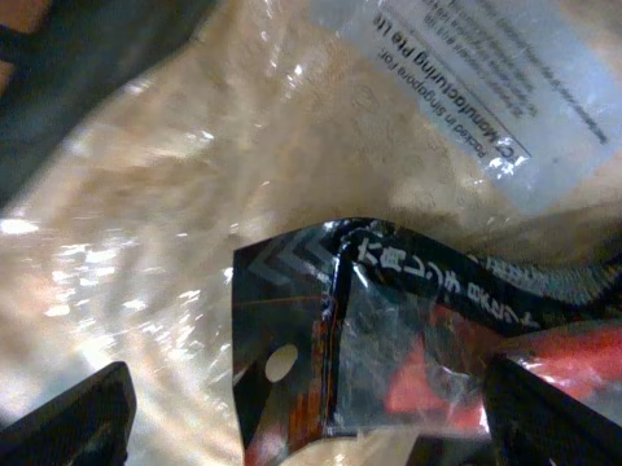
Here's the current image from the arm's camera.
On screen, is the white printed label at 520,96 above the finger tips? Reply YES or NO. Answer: YES
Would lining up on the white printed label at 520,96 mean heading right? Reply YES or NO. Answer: YES
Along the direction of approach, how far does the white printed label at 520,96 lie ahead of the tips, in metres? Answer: 0.05 m
